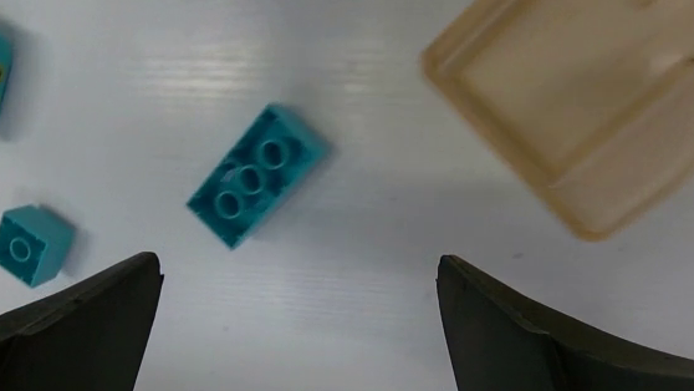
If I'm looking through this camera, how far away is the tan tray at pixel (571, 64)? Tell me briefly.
It's about 196 millimeters away.

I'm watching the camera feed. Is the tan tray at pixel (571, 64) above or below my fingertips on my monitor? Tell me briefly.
The tan tray at pixel (571, 64) appears above the fingertips in the photo.

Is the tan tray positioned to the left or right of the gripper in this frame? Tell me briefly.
Right.

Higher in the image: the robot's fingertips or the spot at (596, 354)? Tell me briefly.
In the image, the robot's fingertips appear higher than the spot at (596, 354).

